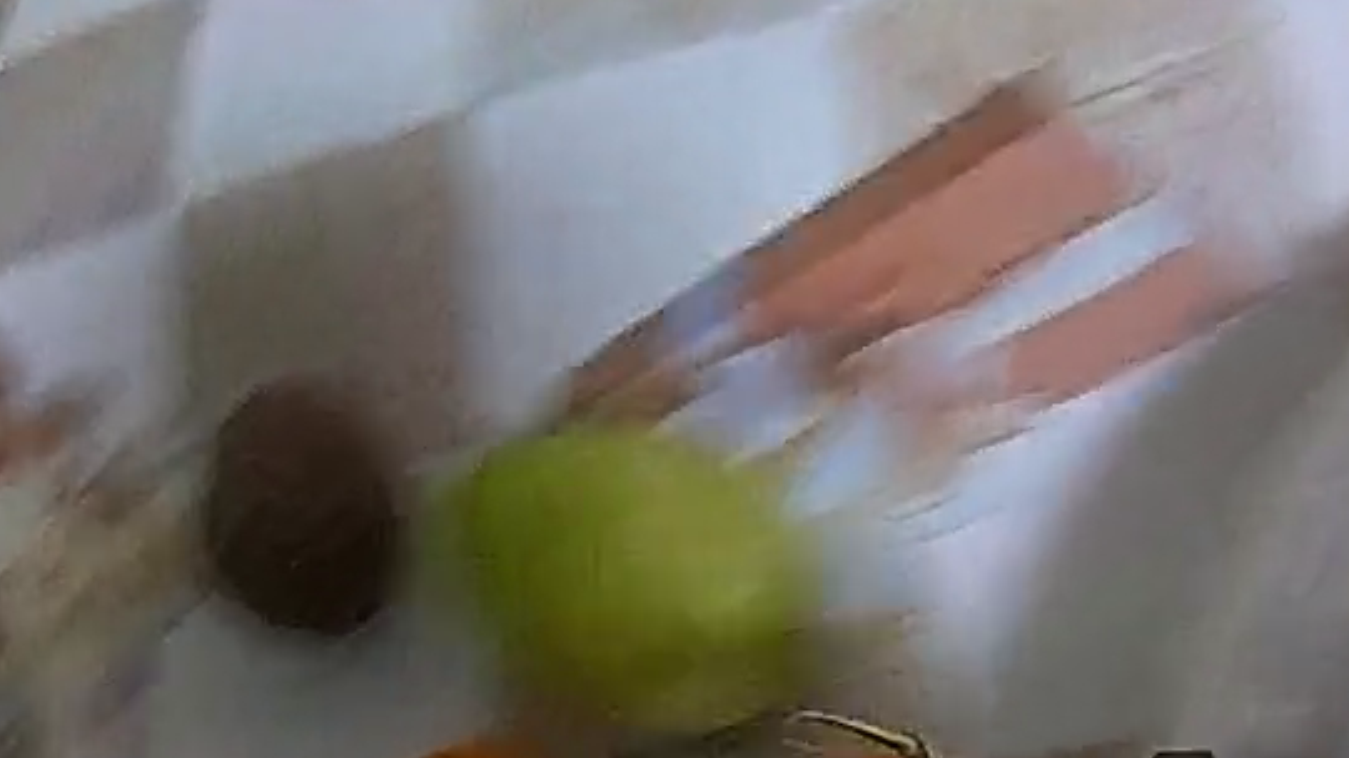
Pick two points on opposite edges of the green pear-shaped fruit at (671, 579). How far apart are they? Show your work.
Actual size ~ 4.6 cm
Opposite edges: (465, 579), (811, 579)
Size in the image = 811 - 465 = 346 px
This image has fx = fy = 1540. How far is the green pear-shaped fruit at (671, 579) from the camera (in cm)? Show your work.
Distance = focal length * actual size / size in the image = 1540 * 4.6 / 346 = 20.5 cm
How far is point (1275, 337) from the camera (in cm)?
21.2
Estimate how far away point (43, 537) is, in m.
0.25
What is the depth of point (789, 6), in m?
0.25
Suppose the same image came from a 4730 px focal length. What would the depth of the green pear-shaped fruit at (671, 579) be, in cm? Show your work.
Distance = focal length * actual size / size in the image = 4730 * 4.6 / 346 = 62.9 cm
